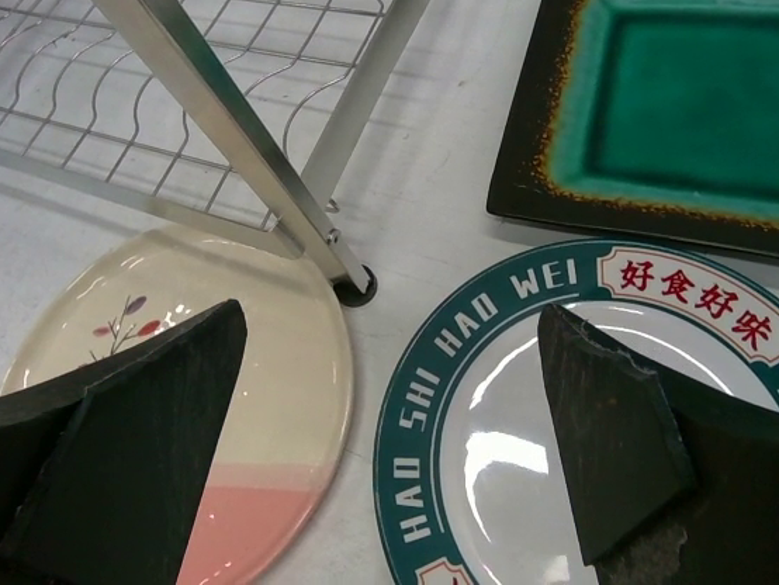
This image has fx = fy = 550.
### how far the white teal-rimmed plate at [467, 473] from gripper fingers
Estimated at 12.8 cm.

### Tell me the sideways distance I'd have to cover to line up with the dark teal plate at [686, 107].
Should be 15.2 cm to the right.

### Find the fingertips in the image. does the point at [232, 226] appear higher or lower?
In the image, the point at [232, 226] appears higher than the fingertips.

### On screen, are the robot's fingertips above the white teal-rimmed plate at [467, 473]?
Yes.

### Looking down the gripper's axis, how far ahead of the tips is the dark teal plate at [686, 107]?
Roughly 16.8 cm.

